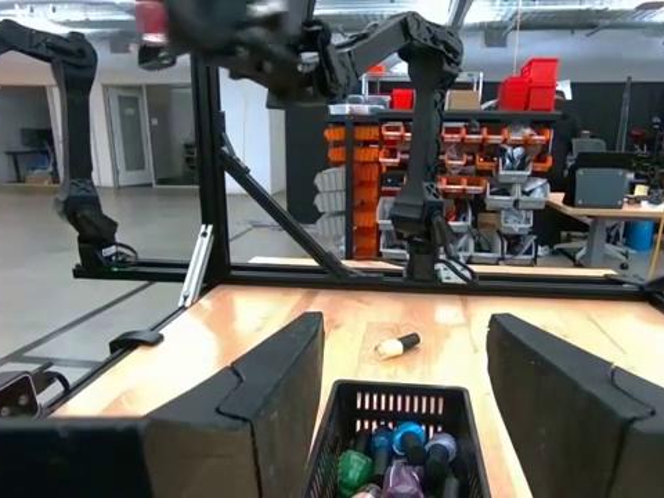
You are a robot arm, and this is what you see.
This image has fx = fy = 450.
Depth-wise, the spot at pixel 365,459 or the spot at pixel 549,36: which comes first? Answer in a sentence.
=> The spot at pixel 365,459 is in front.
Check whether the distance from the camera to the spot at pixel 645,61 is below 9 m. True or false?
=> True
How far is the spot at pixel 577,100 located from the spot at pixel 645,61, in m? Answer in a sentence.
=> My estimate is 0.87 m.
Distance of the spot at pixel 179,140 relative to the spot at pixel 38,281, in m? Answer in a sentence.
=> The distance is about 2.36 m.
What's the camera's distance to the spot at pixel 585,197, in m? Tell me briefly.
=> Depth: 2.09 m.
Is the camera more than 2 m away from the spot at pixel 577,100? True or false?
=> True
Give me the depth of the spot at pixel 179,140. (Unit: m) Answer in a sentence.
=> I'd say 5.36 m.
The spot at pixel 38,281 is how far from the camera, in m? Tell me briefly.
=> Roughly 3.65 m.
